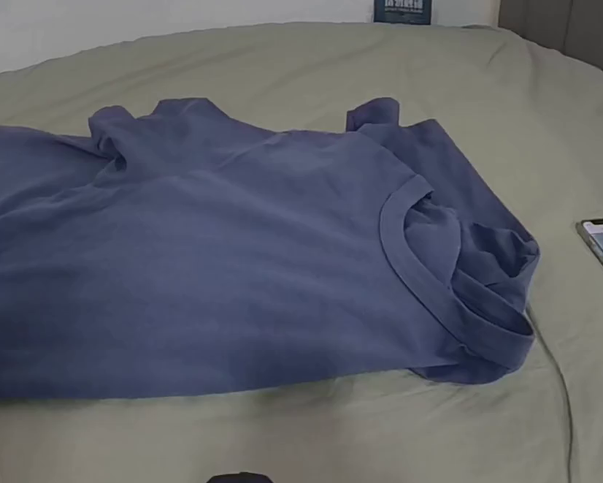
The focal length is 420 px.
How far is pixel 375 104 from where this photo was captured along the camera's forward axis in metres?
0.395

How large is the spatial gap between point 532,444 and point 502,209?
20.8 centimetres

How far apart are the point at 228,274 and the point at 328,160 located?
138 mm

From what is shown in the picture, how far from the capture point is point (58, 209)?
1.004ft

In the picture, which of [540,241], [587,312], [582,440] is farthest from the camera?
[540,241]

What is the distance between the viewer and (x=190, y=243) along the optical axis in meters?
0.282

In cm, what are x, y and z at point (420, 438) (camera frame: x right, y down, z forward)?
(6.6, 10.2, 19.9)

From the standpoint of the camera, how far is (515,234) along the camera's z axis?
0.970ft

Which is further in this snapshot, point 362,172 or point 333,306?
point 362,172

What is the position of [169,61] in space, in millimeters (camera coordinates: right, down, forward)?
(-223, -329, 676)

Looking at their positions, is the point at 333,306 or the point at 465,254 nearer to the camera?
the point at 333,306

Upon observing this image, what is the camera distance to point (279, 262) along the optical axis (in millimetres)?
273

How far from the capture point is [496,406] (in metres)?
0.213

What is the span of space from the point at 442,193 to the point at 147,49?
72.0 centimetres

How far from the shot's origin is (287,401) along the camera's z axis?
21.5cm

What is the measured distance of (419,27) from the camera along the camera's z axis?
960 millimetres

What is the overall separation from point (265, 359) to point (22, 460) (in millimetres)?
155

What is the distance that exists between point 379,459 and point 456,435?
0.046 meters

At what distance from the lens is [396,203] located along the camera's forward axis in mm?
312

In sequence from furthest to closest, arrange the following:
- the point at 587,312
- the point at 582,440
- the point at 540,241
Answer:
the point at 540,241 > the point at 587,312 > the point at 582,440

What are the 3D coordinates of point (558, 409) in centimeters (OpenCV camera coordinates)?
(16.1, 9.4, 21.0)

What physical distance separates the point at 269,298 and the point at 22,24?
3.948ft

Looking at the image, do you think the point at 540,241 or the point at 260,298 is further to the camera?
the point at 540,241
